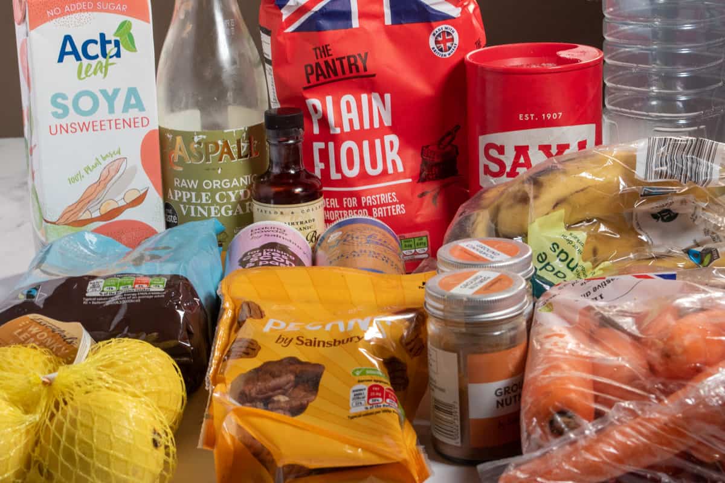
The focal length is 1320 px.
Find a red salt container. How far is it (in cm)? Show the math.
Pixel: (529, 106)
Edges: (468, 173), (597, 48)
Size in pixels = sqrt((597 - 468)**2 + (173 - 48)**2) = 180 px
Actual size ~ 12.1 cm
Depth = focal length * actual size / size in pixels = 1320 * 12.1 / 180 = 88.7 cm
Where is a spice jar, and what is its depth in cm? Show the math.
Pixel: (476, 361)
Edges: (475, 461), (478, 270)
Size in pixels = sqrt((478 - 475)**2 + (461 - 270)**2) = 191 px
Actual size ~ 10.3 cm
Depth = focal length * actual size / size in pixels = 1320 * 10.3 / 191 = 71.2 cm
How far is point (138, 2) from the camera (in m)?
0.894
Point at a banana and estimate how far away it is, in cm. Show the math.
Pixel: (565, 193)
Edges: (499, 211), (631, 174)
Size in pixels = sqrt((631 - 499)**2 + (211 - 174)**2) = 137 px
Actual size ~ 8.5 cm
Depth = focal length * actual size / size in pixels = 1320 * 8.5 / 137 = 81.9 cm
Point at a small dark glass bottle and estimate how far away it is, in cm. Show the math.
Pixel: (289, 178)
Edges: (278, 108), (309, 244)
Size in pixels = sqrt((309 - 278)**2 + (244 - 108)**2) = 139 px
Actual size ~ 9.5 cm
Depth = focal length * actual size / size in pixels = 1320 * 9.5 / 139 = 90.2 cm
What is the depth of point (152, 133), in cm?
91.5
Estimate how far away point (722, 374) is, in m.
0.667
